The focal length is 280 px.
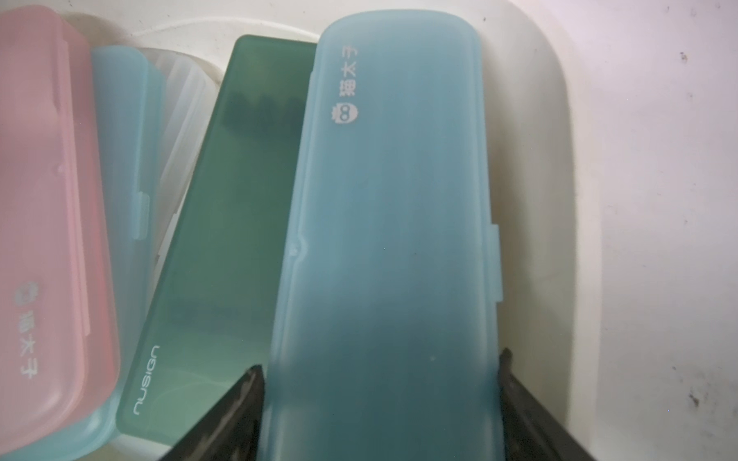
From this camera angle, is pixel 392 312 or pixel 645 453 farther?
pixel 645 453

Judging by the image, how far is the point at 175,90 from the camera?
0.187m

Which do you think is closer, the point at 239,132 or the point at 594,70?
the point at 239,132

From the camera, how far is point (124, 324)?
132mm

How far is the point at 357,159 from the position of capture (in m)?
0.109

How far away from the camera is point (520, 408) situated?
77 millimetres

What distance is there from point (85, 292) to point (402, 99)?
0.159 meters

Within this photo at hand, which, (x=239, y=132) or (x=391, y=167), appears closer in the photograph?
(x=391, y=167)

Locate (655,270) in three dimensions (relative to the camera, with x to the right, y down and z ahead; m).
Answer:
(0.175, 0.023, 0.169)

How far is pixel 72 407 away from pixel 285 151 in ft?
0.432

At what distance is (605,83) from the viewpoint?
0.639 ft

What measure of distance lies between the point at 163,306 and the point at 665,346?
270mm

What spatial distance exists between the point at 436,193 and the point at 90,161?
176mm

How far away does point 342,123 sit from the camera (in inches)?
4.48

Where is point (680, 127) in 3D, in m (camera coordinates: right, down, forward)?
(0.212, -0.065, 0.186)

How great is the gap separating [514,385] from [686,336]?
6.37 inches

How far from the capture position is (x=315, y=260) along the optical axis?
0.098 m

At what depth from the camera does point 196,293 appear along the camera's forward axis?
128mm

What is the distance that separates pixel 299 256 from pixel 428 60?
3.82 inches

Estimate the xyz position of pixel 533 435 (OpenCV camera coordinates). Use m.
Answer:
(0.042, 0.048, 0.071)

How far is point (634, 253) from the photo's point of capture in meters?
0.171

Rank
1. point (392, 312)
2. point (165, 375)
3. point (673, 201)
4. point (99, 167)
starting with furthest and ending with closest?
point (673, 201) > point (99, 167) > point (165, 375) > point (392, 312)

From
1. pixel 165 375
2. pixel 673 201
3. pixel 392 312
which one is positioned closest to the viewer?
pixel 392 312
